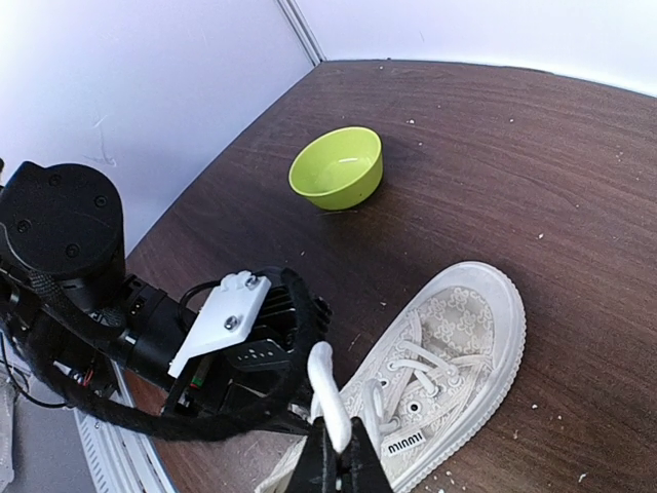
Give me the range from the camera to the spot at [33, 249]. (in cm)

11 cm

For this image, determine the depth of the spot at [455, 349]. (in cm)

23 cm

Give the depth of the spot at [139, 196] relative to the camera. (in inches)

24 in

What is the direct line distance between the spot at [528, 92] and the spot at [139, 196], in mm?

689 mm

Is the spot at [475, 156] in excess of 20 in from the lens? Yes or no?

No

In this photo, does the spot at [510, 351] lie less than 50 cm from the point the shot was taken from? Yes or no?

Yes

